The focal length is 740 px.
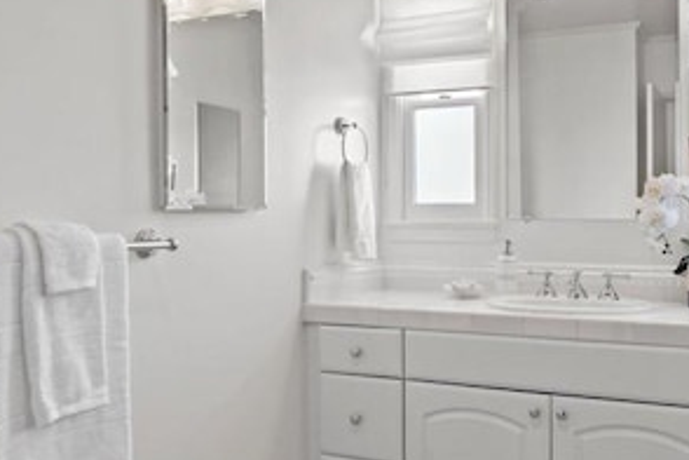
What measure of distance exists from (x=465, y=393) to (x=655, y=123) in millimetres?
1143

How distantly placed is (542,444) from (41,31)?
5.34ft

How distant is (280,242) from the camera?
2.42 meters

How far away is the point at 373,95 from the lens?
9.65 ft

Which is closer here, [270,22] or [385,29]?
[270,22]

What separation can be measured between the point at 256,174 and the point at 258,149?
0.08 metres

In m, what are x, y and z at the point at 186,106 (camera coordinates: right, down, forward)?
(-0.40, -0.32, 2.03)

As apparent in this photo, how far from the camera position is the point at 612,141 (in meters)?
2.54

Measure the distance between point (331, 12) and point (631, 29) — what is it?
41.8 inches

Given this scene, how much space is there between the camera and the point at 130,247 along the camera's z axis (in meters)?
1.82

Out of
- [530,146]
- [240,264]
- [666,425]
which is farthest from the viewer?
[530,146]

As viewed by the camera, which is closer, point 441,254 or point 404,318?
point 404,318

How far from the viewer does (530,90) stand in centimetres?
270

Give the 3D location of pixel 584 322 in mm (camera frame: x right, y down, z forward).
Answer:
(669, 258, 1992)

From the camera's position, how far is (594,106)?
8.46 feet

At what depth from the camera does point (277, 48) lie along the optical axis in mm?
2411

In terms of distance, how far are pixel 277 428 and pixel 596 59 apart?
167cm

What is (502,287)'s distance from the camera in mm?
2696

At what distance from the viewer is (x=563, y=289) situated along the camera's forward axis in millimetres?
2570

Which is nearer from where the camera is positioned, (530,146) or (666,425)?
(666,425)

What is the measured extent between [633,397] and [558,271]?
73cm

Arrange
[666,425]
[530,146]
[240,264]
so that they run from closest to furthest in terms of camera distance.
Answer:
[666,425], [240,264], [530,146]

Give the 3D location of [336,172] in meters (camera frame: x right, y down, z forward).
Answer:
(-0.02, -0.21, 2.72)
